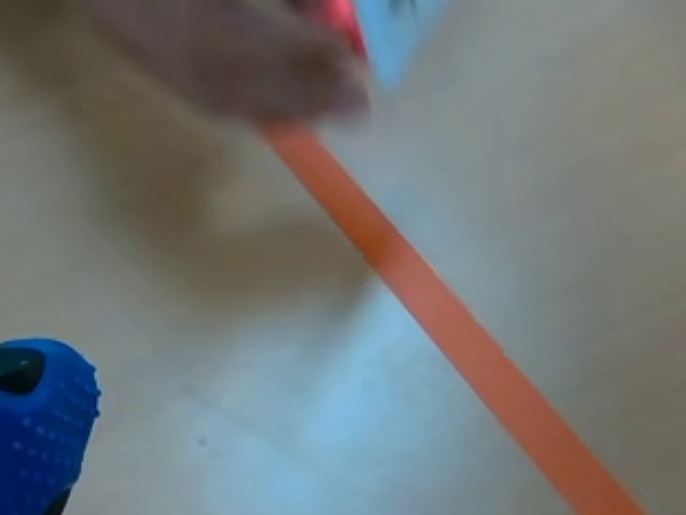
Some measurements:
Q1. Tell me how far into the scene the spot at pixel [192, 34] sits, measured from the camera. Use a full sentence.
A1. From the viewpoint of this photo, the spot at pixel [192, 34] is 28.4cm away.

Q2. Check whether the spot at pixel [42, 152] lies at a greater depth than the spot at pixel [454, 403]. Write 1 for yes and 0 for no.
A2. 1

Q3. Camera distance of the spot at pixel [251, 487]? Use a full sentence.
A3. The depth at the spot at pixel [251, 487] is 27.2cm.

